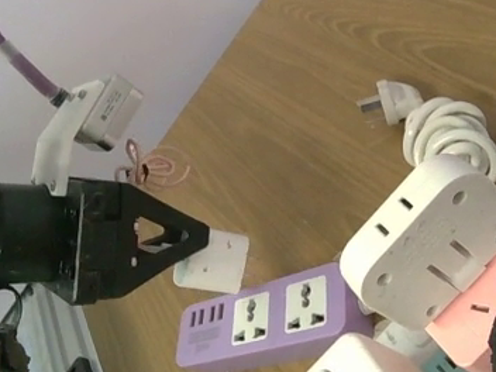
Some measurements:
Question: Does the white plug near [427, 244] measure narrower than 100 mm? Yes or no?
Answer: yes

Question: Reply with right or left: which side of the purple power strip is the white plug on in the image?
Answer: right

Question: With respect to the white plug, where is the purple power strip in depth from the camera: closer or farther?
Answer: farther

